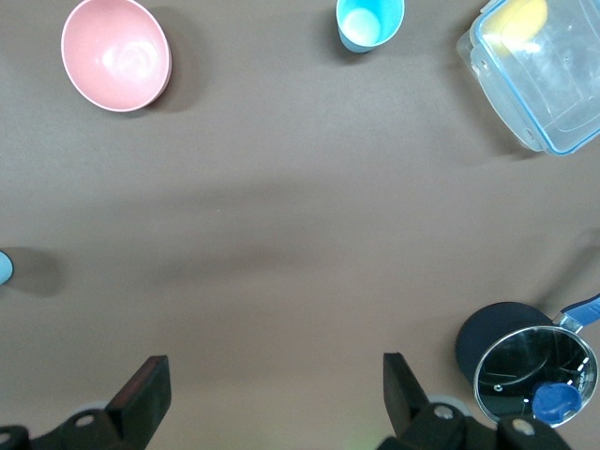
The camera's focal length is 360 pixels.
Seen from the camera, the spot at (371, 217) lies at a depth of 21.6 in.
From the viewpoint of this photo, the spot at (344, 207) is 21.5 in away.
The spot at (81, 375) lies at roughly 24.6 in from the camera.
